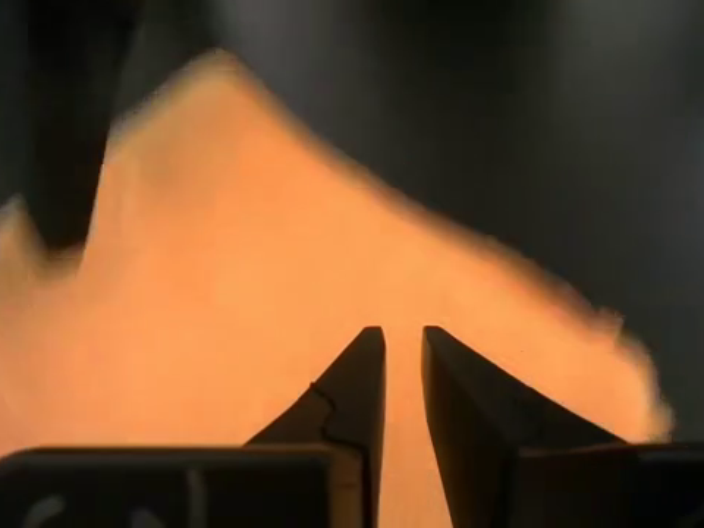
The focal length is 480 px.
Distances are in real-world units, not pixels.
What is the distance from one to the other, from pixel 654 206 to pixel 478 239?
2.39 inches

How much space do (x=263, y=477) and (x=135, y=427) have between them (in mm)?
115

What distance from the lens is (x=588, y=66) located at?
7.15 inches

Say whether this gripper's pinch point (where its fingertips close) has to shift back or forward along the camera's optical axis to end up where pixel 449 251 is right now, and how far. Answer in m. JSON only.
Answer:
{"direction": "forward", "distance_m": 0.042}

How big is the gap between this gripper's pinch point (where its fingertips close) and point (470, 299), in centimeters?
4.3

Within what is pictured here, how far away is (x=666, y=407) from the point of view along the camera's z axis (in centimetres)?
12.8

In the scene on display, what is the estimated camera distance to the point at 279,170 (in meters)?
0.17

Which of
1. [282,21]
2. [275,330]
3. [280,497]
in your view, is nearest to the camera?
[280,497]

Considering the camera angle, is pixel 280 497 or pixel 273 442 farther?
pixel 273 442

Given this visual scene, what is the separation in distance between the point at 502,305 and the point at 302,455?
118 mm

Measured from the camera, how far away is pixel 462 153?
167 millimetres

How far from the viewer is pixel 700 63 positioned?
0.589ft

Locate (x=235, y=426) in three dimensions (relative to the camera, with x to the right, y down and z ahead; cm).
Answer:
(-3.2, 4.5, 13.1)

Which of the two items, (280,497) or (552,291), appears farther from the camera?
(552,291)

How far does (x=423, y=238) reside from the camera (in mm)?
153

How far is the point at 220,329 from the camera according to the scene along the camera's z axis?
0.14 m

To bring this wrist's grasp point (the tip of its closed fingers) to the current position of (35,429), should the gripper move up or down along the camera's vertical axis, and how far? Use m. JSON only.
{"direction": "down", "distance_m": 0.026}

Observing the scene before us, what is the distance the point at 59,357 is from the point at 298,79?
5.01 inches

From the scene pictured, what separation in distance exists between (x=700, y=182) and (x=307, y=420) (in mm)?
163

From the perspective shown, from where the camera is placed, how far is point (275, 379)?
13.6 cm

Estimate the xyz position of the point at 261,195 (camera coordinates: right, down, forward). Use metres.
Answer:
(-0.031, -0.023, 0.162)

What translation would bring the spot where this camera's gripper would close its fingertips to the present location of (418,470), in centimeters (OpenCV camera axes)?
(0.6, 3.4, 1.5)

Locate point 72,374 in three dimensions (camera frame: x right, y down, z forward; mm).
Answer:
(-82, 33, 140)

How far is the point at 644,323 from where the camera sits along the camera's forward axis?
138 mm

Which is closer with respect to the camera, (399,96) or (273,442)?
(273,442)

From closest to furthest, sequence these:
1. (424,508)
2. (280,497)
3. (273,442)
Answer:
1. (280,497)
2. (273,442)
3. (424,508)

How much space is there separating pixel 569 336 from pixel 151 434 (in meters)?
0.12
